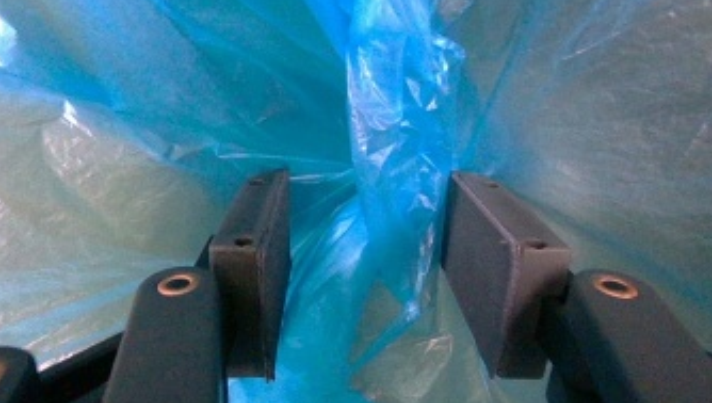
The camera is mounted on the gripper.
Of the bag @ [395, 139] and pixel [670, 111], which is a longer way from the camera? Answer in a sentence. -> Seen from the camera, of the bag @ [395, 139] and pixel [670, 111] the further one is pixel [670, 111].
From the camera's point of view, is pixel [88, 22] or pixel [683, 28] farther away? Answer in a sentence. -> When pixel [683, 28] and pixel [88, 22] are compared by camera distance, the farther is pixel [683, 28].
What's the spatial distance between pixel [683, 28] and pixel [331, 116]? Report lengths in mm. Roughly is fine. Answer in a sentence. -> Between pixel [683, 28] and pixel [331, 116], the distance is 128 millimeters.
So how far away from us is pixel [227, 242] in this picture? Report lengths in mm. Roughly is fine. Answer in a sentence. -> The estimated depth of pixel [227, 242] from the camera is 73 millimeters.
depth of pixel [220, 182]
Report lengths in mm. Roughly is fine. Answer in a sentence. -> By my estimate, pixel [220, 182] is 153 millimeters from the camera.
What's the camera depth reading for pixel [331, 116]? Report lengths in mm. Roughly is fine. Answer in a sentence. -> Pixel [331, 116] lies at roughly 140 millimeters from the camera.
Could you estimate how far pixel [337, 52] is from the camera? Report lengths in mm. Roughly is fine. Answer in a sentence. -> In camera coordinates, pixel [337, 52] has a depth of 131 millimeters.
